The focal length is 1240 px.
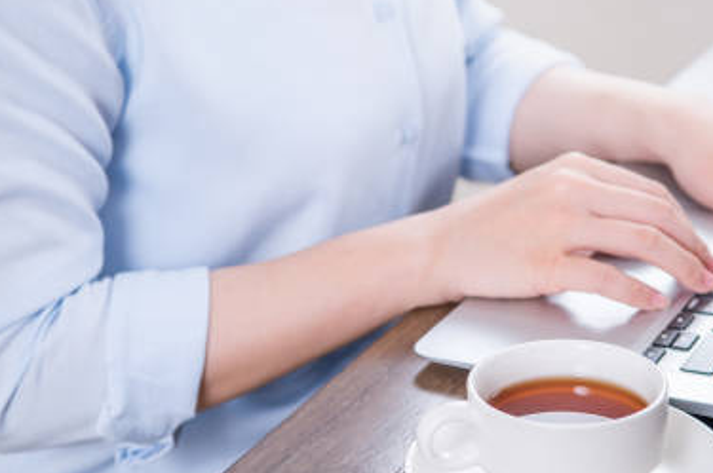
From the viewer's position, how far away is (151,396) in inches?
30.5

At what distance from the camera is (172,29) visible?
850mm

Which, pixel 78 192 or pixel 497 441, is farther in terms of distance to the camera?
pixel 78 192

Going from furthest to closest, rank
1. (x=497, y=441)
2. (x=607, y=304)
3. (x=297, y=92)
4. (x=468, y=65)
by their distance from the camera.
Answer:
(x=468, y=65) > (x=297, y=92) > (x=607, y=304) > (x=497, y=441)

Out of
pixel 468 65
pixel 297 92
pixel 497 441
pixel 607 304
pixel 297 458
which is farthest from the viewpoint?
pixel 468 65

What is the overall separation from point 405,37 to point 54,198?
0.35 metres

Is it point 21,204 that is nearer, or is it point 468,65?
point 21,204

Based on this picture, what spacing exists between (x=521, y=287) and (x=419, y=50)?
13.0 inches

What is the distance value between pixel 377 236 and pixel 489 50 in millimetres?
462

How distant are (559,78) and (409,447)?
0.62 metres

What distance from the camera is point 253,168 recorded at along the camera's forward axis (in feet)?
2.94

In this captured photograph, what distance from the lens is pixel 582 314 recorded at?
0.75m

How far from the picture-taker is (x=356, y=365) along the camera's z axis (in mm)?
719

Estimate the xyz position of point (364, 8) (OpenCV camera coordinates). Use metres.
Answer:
(0.01, -0.18, 0.97)

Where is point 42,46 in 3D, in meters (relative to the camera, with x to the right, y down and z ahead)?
(-0.20, -0.12, 0.78)

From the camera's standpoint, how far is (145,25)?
2.76ft

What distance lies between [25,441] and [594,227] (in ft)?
1.26

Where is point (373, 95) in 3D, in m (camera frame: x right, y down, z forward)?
(0.01, -0.11, 0.96)

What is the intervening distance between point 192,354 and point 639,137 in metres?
0.45

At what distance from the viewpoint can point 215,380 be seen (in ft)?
2.64

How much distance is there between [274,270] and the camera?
811mm

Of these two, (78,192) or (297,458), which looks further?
(78,192)

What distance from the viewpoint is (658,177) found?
1007 mm
